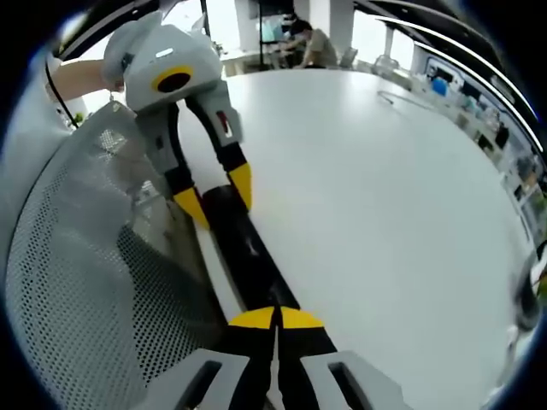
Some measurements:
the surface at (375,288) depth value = 140 millimeters
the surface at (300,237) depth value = 172 millimeters
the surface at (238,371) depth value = 43 millimeters
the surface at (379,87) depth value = 527 millimeters
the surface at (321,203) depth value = 192 millimeters
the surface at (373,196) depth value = 196 millimeters
